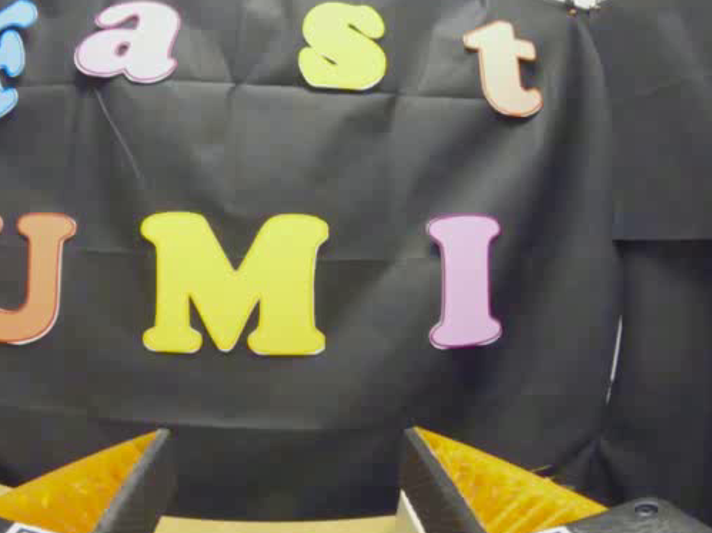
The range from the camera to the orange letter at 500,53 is 101.0 cm.
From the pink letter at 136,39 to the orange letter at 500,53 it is 88.3 cm.
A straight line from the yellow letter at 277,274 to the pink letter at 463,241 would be 39.1 cm long.
